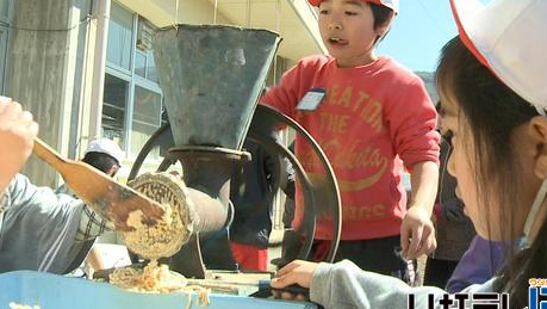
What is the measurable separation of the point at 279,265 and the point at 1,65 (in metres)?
3.23

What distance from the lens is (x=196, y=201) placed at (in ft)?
4.30

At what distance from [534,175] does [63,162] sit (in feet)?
2.90

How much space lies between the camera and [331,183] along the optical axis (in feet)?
5.03

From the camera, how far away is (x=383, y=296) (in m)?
1.25

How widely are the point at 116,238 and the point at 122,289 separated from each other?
11.3ft

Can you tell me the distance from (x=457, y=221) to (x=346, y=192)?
1.22m

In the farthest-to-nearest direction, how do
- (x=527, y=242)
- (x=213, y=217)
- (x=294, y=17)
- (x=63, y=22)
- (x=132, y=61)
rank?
(x=294, y=17)
(x=132, y=61)
(x=63, y=22)
(x=213, y=217)
(x=527, y=242)

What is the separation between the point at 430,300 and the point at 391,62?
3.02 ft

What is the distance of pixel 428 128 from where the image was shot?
1789mm

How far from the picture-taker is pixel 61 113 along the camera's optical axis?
13.5 ft

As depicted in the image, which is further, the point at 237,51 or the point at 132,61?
the point at 132,61

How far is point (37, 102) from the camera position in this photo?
4.14 m

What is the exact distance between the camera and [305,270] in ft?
4.46

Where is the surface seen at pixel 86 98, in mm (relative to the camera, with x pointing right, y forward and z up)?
(-1392, 4307, 416)

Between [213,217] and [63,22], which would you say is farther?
[63,22]

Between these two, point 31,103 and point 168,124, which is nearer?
point 168,124

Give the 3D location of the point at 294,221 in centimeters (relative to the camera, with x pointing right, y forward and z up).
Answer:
(6, 180, -20)

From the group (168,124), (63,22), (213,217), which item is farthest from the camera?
(63,22)

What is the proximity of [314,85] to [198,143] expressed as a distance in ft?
2.06

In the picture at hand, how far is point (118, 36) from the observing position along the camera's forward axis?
5601 millimetres

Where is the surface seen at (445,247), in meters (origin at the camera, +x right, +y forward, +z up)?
(0.81, 2.87, -0.44)

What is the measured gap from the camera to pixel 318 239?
1.76 meters
